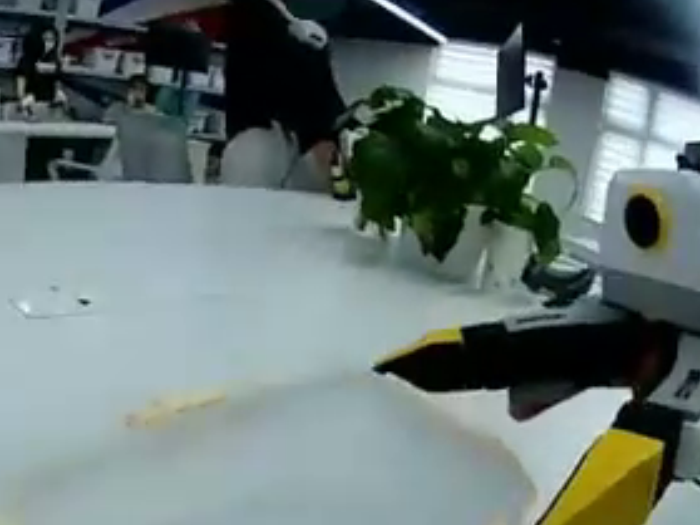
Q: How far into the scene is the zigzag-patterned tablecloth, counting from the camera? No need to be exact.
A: I can't spot any zigzag-patterned tablecloth.
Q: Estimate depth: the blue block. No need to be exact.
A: This photo doesn't show any blue block.
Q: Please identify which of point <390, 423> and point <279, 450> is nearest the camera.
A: point <279, 450>
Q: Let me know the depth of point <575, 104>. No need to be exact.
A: around 529 centimeters
